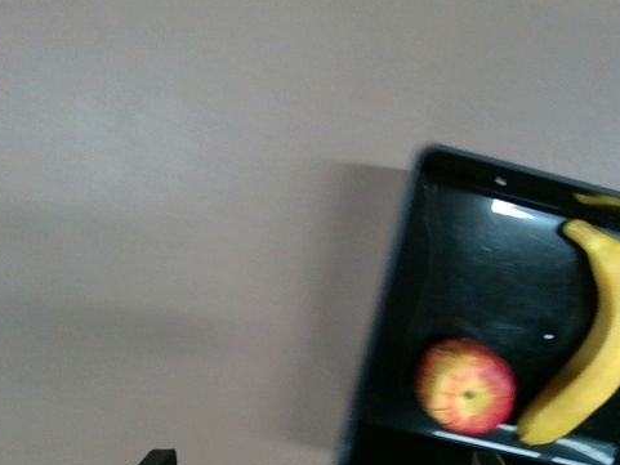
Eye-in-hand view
Prompt: How wide is the apple seen at (464, 381) from the gripper's point of view?
Response: roughly 0.07 m

Prompt: depth of the apple seen at (464, 381)
Response: roughly 0.37 m

